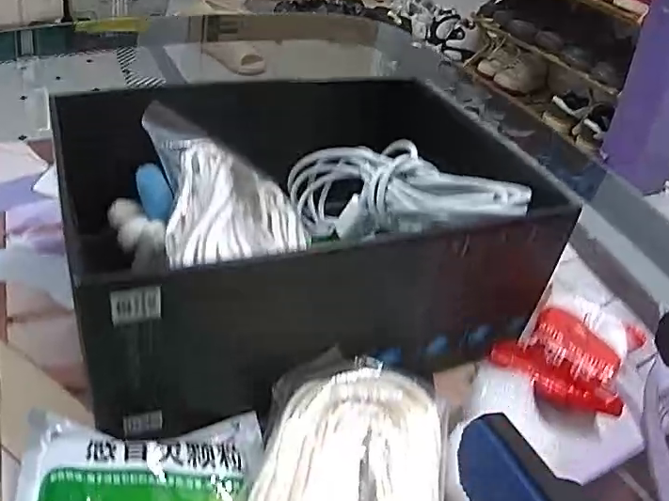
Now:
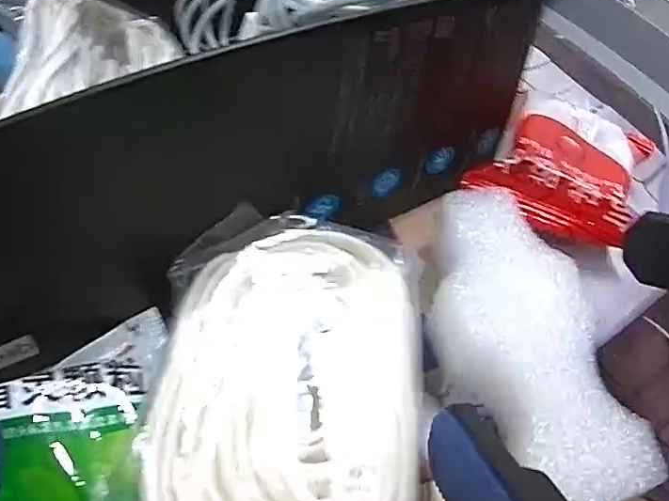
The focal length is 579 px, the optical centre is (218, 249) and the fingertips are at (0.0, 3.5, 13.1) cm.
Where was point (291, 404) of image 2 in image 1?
[356, 490]
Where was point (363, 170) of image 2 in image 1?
[422, 334]
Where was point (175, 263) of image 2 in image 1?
[278, 382]
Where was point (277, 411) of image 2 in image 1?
[345, 494]
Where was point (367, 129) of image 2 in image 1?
[431, 306]
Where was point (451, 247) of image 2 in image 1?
[477, 399]
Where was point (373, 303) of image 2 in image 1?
[418, 431]
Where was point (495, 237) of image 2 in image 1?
[511, 396]
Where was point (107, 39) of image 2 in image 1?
[246, 197]
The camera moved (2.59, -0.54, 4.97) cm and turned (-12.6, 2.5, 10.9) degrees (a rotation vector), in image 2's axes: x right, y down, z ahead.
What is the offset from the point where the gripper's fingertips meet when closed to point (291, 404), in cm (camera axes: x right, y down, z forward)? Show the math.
Same point in image 1: (356, 490)
Lens distortion: too large to triangulate
Estimated depth: about 11.2 cm
Right of the camera = (x - centre x) * depth / focal length = (291 - 218) * 11.2 / 579 = 1.4 cm
Down from the camera = (y - centre y) * depth / focal length = (404 - 249) * 11.2 / 579 = 3.0 cm
Offset = (right, down, depth) - fingertips = (1.4, 3.0, 11.2) - (0.0, 3.5, 13.1) = (1.4, -0.5, -1.9) cm
Is that point where the fingertips would close? yes
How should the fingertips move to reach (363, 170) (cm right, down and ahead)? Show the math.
Same point in image 1: (422, 334)
Lens distortion: too large to triangulate
Estimated depth: about 14.4 cm
Right of the camera = (x - centre x) * depth / focal length = (363 - 218) * 14.4 / 579 = 3.6 cm
Down from the camera = (y - centre y) * depth / focal length = (170 - 249) * 14.4 / 579 = -2.0 cm
Offset = (right, down, depth) - fingertips = (3.6, -2.0, 14.4) - (0.0, 3.5, 13.1) = (3.6, -5.5, 1.3) cm
Is that point where the fingertips would close? no
